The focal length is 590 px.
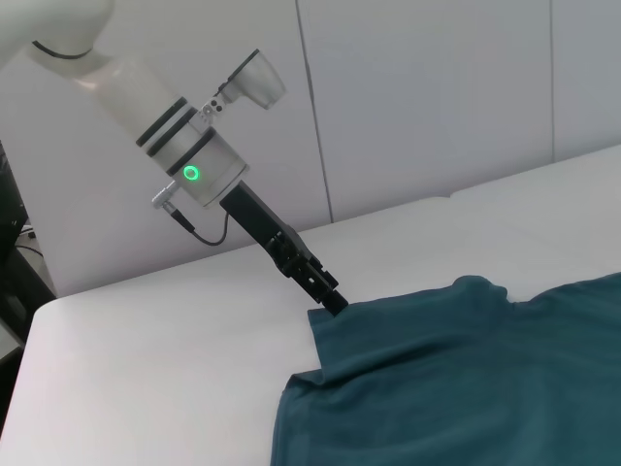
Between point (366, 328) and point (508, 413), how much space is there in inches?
6.58

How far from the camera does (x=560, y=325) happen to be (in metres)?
0.51

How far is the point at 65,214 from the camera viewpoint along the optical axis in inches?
30.07

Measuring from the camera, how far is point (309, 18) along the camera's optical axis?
2.491ft

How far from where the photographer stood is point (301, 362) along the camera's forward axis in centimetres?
54.1

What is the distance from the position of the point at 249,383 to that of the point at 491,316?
0.748 feet

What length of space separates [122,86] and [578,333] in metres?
0.42

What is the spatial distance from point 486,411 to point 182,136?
31.4 cm

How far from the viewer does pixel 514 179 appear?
90.4cm

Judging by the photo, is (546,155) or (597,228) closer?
(597,228)

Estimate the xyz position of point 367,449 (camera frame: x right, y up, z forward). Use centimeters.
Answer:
(3.6, -15.1, 41.6)

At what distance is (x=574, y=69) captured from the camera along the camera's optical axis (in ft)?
2.95

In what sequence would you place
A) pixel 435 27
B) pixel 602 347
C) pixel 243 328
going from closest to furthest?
pixel 602 347 < pixel 243 328 < pixel 435 27

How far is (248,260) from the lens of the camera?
78.9 centimetres

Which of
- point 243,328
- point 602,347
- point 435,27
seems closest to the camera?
point 602,347

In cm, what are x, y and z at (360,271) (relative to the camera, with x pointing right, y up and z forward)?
(5.2, -4.3, 69.2)

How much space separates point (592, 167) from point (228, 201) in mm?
631

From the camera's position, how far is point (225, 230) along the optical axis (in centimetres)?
81.9

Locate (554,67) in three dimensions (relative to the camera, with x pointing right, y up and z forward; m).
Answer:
(0.357, 0.251, 0.889)

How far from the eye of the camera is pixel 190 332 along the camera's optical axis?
2.071 ft

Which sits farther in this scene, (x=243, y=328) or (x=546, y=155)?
(x=546, y=155)

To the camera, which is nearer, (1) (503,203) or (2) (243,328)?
(2) (243,328)

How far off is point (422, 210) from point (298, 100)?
23.6 cm
